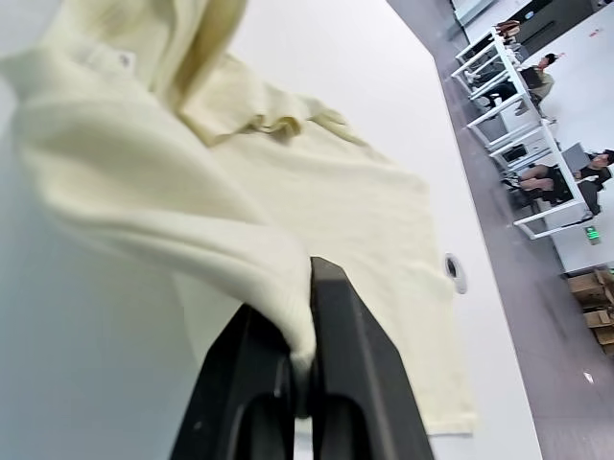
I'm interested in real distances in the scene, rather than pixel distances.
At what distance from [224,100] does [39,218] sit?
0.156 meters

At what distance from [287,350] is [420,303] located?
0.952 ft

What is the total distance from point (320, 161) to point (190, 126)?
0.129 metres

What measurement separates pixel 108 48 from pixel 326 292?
6.09 inches

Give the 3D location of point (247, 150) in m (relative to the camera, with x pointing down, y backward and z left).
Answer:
(-0.077, -0.236, 0.047)

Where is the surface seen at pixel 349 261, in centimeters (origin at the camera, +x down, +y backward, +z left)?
(1.4, -26.9, -4.1)

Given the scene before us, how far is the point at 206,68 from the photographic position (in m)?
0.206

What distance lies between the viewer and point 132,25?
16.2 cm

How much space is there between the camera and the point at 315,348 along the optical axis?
5.8 centimetres

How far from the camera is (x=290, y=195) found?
24.8cm

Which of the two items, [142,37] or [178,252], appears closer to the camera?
[178,252]

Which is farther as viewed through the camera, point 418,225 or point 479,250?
point 479,250

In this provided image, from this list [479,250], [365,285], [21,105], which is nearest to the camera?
[21,105]

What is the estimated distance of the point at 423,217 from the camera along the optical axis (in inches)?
15.44

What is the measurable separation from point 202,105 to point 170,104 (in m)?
0.028

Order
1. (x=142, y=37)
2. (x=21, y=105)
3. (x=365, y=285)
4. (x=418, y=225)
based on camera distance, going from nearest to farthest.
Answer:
(x=21, y=105), (x=142, y=37), (x=365, y=285), (x=418, y=225)

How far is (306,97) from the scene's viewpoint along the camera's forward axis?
312mm

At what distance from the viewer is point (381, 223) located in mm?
325

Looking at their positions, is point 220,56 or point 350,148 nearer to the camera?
point 220,56

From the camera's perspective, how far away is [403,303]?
296 millimetres

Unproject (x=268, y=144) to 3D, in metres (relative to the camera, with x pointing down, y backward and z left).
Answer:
(-0.088, -0.252, 0.033)

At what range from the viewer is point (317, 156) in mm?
287

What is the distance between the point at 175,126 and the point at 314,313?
0.215 ft
